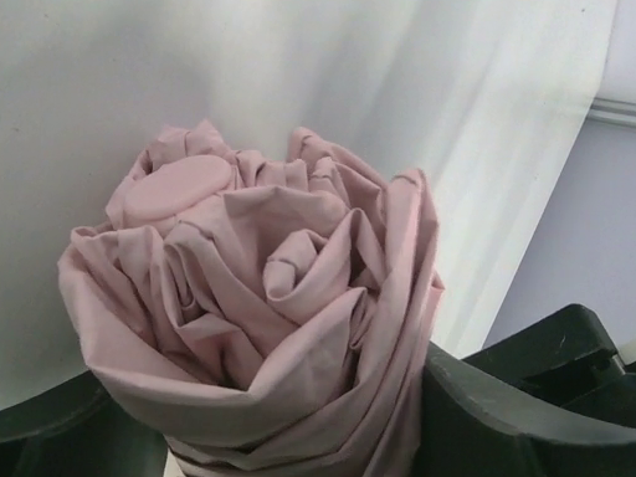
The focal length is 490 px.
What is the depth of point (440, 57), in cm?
23.4
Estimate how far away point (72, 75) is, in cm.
9.8
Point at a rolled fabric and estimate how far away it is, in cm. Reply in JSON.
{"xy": [257, 332], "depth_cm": 8.9}
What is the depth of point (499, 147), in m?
0.381
